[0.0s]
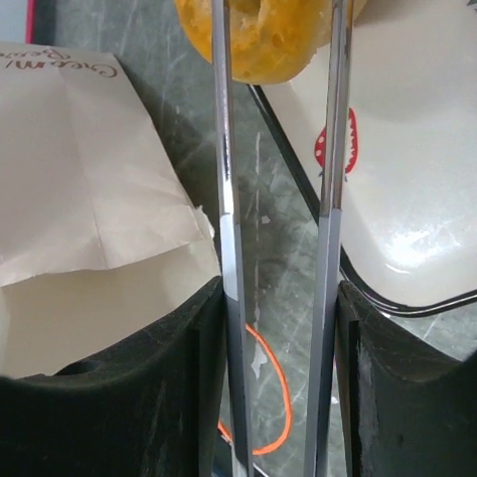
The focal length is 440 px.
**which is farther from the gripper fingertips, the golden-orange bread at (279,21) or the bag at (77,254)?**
the bag

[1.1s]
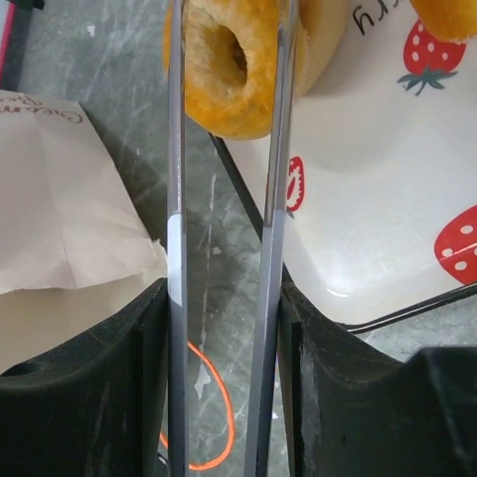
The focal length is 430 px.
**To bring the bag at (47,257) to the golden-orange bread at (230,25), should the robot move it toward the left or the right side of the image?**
right

